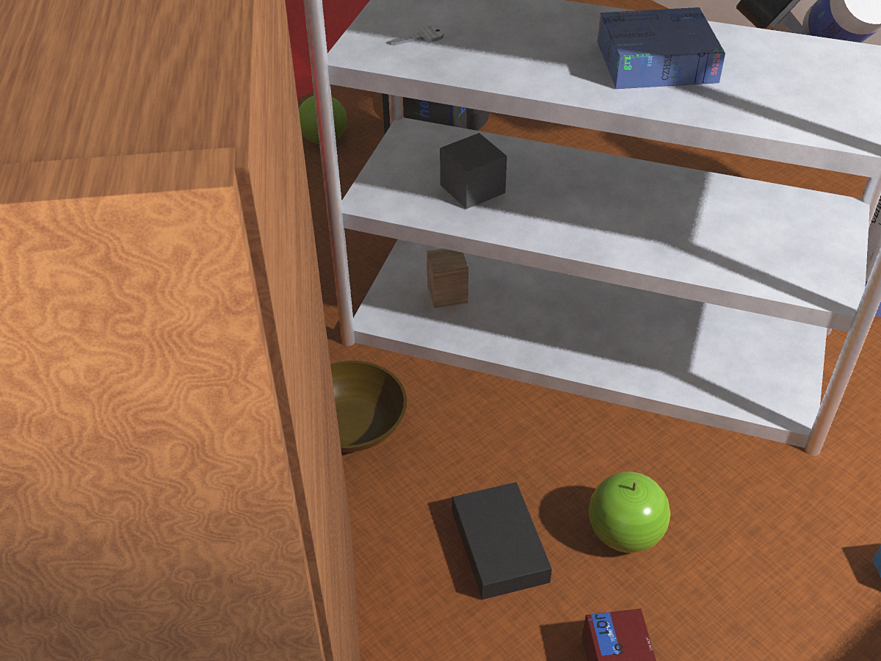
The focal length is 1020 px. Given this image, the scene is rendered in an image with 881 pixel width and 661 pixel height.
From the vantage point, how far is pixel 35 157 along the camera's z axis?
265 mm

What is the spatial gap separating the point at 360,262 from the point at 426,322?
139 mm

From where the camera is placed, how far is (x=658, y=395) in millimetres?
974

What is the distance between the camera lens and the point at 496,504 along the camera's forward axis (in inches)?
34.63

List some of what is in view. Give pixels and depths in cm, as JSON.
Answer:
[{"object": "block", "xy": [473, 170], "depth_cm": 90.9}, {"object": "box", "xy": [660, 48], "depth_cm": 78.8}]

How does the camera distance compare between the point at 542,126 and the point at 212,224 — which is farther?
the point at 542,126

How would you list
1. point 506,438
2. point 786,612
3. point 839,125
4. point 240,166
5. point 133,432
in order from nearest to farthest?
point 240,166
point 133,432
point 839,125
point 786,612
point 506,438

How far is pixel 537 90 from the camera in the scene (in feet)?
2.616

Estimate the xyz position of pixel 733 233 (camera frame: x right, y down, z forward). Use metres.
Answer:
(0.260, -0.086, 0.908)

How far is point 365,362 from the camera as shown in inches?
38.93

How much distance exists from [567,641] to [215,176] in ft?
2.114

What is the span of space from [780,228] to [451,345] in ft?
1.085

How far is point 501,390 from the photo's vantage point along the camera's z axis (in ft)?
3.295

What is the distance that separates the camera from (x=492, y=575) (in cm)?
83.0

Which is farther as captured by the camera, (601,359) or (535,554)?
(601,359)

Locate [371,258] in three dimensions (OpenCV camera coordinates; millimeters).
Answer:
(-78, -81, 1148)

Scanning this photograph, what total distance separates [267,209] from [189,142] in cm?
4.4

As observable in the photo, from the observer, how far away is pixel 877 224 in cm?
100.9
